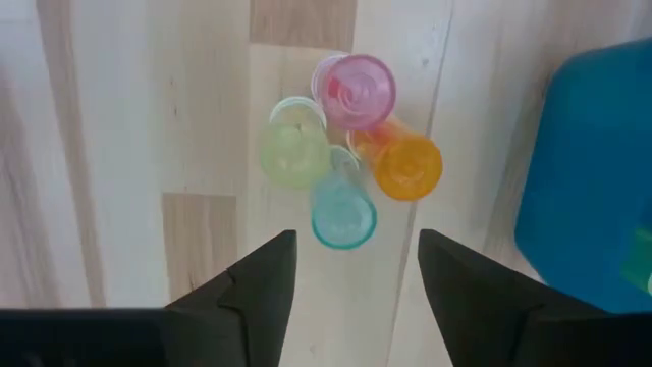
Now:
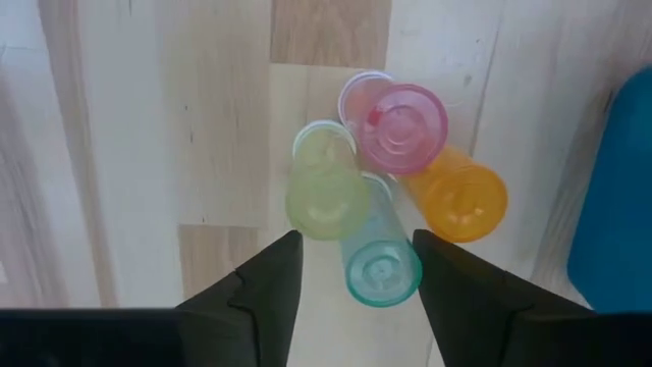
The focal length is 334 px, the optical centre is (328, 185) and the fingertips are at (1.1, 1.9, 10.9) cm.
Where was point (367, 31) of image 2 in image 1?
[336, 17]
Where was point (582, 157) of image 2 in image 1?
[524, 138]
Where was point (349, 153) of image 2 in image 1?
[320, 127]
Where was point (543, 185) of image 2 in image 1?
[491, 161]
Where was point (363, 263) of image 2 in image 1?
[326, 209]
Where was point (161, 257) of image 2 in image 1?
[145, 224]
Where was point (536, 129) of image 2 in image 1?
[485, 110]
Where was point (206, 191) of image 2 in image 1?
[189, 161]
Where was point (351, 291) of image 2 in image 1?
[317, 234]
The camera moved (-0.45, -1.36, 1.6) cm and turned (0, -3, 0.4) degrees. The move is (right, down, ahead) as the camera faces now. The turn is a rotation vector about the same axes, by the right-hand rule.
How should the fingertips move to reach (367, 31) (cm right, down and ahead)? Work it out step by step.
Same point in image 1: (336, 17)
Lens distortion: small
Without the rotation = (336, 17) rotated by (0, 3, -0.4) degrees = (352, 16)
Shift in x = 352 - 367 = -15 px
Pixels from centre = 352 - 328 = 24 px
Depth = (focal length * move right - pixels from centre * move ahead) / shift = (334 * (-0.45) - 24 * 1.6) / (-15) = (-150.3 - 38.4) / (-15) = -188.7 / (-15) = 12.6 cm
Right of the camera = (x - centre x) * depth / focal length = (367 - 328) * 12.6 / 334 = 1.5 cm
Down from the camera = (y - centre y) * depth / focal length = (31 - 185) * 12.6 / 334 = -5.8 cm
Offset = (right, down, depth) - fingertips = (1.5, -5.8, 12.6) - (1.1, 1.9, 10.9) = (0.4, -7.7, 1.7) cm
Would closing now pinch that exact spot? no
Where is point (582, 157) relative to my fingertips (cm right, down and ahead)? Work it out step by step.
Same point in image 1: (524, 138)
Lens distortion: small
Without the rotation = (524, 138) rotated by (0, 3, -0.4) degrees = (548, 135)
Shift in x = 548 - 582 = -34 px
Pixels from centre = 548 - 328 = 220 px
Depth = (focal length * move right - pixels from centre * move ahead) / shift = (334 * (-0.45) - 220 * 1.6) / (-34) = (-150.3 - 352) / (-34) = -502.3 / (-34) = 14.8 cm
Right of the camera: about 11.4 cm
Down from the camera: about -1.3 cm
Offset = (right, down, depth) - fingertips = (11.4, -1.3, 14.8) - (1.1, 1.9, 10.9) = (10.3, -3.2, 3.9) cm
Would closing now pinch that exact spot? no
